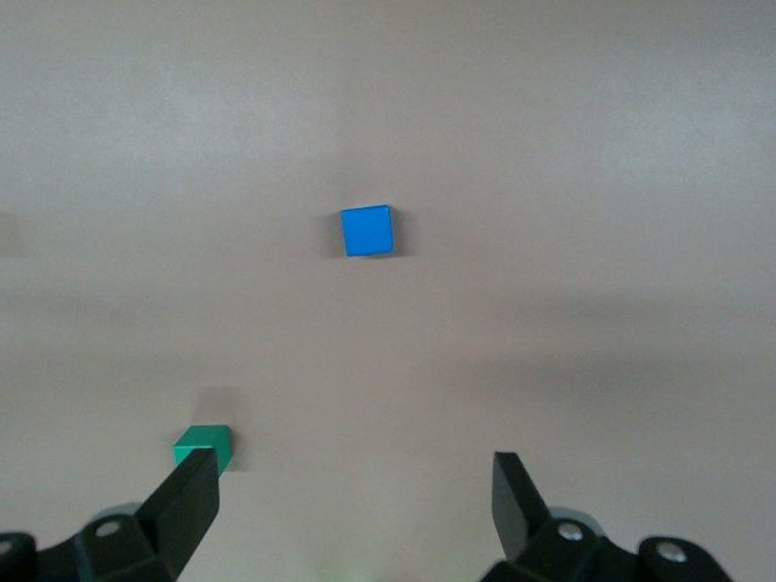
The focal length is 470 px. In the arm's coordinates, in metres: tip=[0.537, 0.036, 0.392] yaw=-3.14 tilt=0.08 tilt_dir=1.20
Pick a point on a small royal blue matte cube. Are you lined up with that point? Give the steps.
Small royal blue matte cube: pixel (367, 229)
Where the gripper would land: (387, 281)
Gap right in the picture ~ -0.018 m
Gap up in the picture ~ 0.063 m
Picture right, in the arm's axes = (cos(yaw), sin(yaw)) = (cos(-3.14), sin(-3.14)) = (-1.000, -0.002)
Picture up, in the arm's axes = (-sin(yaw), cos(yaw)) = (0.002, -1.000)
Move = gap right * picture right + gap up * picture up = -0.018 * (-1.000, -0.002) + 0.063 * (0.002, -1.000) = (0.018, -0.063) m
Goal = tip + move = (0.537, 0.036) + (0.018, -0.063) = (0.555, -0.027) m
Length of the move = sqrt(0.018**2 + (-0.063)**2) = 0.066 m
Lined up (within 0.02 m)? 0.066 >= 0.02, so no
